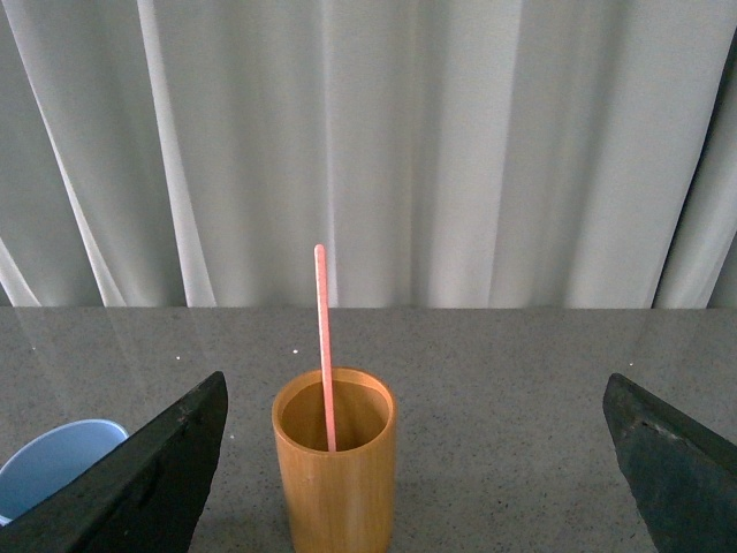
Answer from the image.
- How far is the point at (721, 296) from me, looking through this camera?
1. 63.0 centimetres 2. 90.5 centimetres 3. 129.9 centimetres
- 1
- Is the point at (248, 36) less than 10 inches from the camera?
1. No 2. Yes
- 1
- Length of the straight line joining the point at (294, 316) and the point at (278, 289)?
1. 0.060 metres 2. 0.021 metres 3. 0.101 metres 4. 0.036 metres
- 1
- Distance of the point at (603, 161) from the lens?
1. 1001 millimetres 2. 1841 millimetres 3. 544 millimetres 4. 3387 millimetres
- 3
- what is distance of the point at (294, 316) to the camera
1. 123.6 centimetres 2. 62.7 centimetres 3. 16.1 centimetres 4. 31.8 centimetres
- 2
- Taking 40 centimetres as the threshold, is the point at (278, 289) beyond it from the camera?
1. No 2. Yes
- 2
